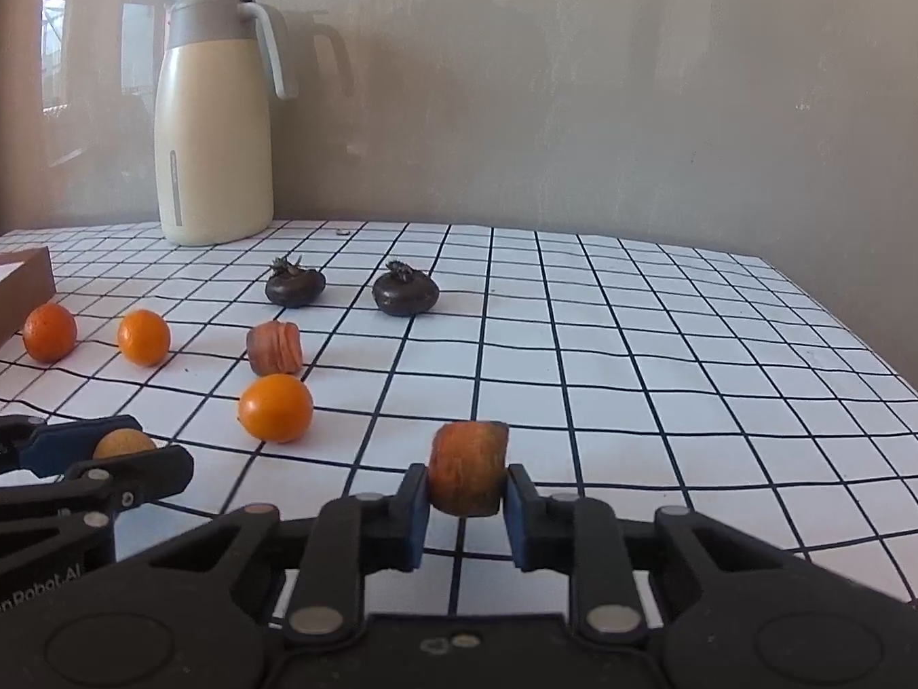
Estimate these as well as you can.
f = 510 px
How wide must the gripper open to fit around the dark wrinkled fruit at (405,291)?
1.7 inches
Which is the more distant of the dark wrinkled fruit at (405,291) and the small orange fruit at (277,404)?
The dark wrinkled fruit
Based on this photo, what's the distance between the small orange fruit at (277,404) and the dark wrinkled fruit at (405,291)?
5.7 inches
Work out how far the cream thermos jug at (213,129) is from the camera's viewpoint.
16.5 inches
